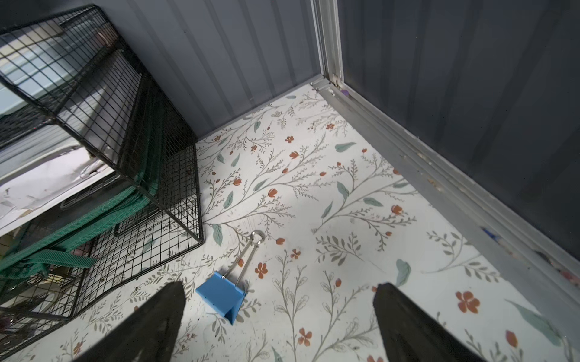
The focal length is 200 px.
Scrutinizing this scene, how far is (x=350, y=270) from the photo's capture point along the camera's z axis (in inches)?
8.57

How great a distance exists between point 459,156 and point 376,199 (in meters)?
0.13

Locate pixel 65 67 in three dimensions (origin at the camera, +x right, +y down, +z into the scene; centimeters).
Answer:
(-21.0, -10.0, 19.7)

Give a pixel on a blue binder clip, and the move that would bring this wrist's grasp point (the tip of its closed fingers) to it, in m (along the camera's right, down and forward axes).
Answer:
(224, 296), offset (-0.064, 0.074, 0.131)

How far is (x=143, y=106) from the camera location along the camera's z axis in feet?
1.01

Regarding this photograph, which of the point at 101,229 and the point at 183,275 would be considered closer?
the point at 101,229

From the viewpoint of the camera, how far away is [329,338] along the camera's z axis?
0.19 m

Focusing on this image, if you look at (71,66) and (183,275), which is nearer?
(71,66)

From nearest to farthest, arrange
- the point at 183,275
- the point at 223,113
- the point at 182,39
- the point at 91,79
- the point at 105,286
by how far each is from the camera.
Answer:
the point at 91,79, the point at 183,275, the point at 105,286, the point at 182,39, the point at 223,113

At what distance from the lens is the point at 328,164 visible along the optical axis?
12.25 inches

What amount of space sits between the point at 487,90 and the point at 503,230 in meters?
0.13

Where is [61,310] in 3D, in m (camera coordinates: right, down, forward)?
(-0.330, 0.188, 0.305)

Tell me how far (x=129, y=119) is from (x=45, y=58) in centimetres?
7.9

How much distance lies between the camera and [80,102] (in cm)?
19.9

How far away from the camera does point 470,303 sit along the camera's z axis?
17.4 centimetres

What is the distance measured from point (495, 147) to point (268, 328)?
0.30m

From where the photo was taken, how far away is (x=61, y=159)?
16.7 centimetres

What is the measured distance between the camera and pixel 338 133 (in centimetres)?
34.3
